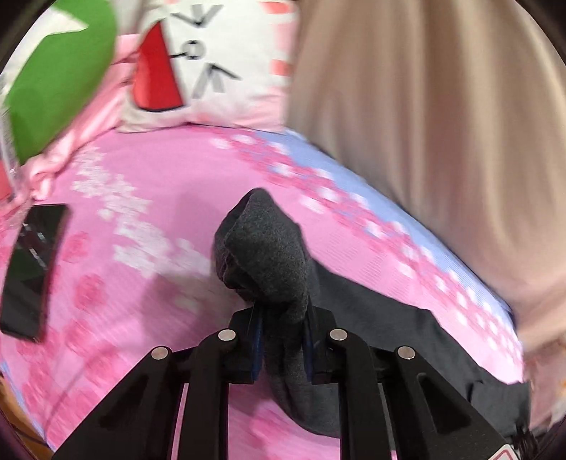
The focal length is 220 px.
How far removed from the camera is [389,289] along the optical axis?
0.293m

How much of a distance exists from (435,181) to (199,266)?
46.2 cm

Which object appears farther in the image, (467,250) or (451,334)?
(467,250)

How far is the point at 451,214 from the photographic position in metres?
0.393

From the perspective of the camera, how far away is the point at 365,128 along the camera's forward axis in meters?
0.411

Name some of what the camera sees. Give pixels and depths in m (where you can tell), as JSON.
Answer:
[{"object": "dark grey pants", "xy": [373, 313]}, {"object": "beige curtain", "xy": [445, 123], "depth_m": 0.288}, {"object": "green cushion", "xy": [58, 80]}, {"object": "pink flowered bedsheet", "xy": [169, 198], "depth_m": 0.247}, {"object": "white cartoon pillow", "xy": [212, 58], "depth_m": 0.278}, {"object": "black phone", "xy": [32, 270]}]

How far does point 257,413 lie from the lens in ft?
0.448

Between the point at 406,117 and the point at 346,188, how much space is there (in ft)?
0.638

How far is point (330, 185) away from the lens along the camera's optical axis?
41.3cm

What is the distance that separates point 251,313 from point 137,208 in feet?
0.697

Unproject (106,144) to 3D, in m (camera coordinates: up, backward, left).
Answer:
(0.147, -0.264, 0.297)

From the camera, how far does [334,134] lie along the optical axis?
1.544 feet

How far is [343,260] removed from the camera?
295mm

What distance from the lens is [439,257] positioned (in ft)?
1.396

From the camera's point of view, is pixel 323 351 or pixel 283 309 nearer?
pixel 323 351

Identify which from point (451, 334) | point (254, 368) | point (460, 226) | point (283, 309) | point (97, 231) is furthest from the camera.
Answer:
point (460, 226)

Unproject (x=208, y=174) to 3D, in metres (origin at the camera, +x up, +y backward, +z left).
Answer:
(0.082, -0.304, 0.108)

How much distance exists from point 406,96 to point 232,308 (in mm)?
440
